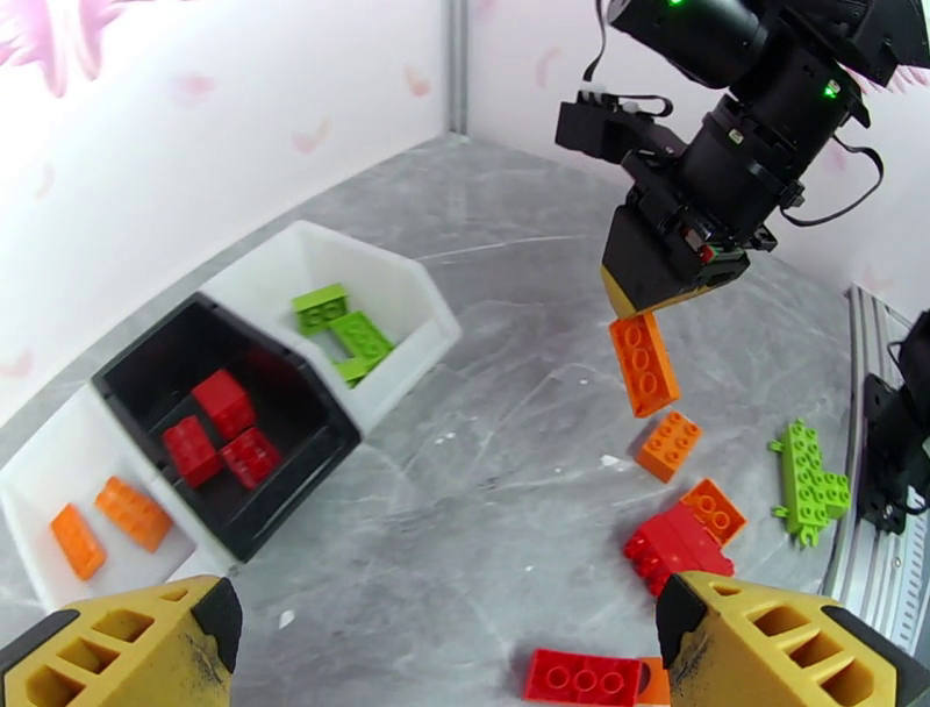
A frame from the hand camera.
Would a leftward sideways sweep of the gripper, in the camera's view, be the direction that could clip the orange brick at (x=643, y=364)?
Answer: No
In a sideways sweep starting at the far left edge of the camera view, does the gripper line up with the orange brick at (x=643, y=364) after or before its current spot?
Answer: After
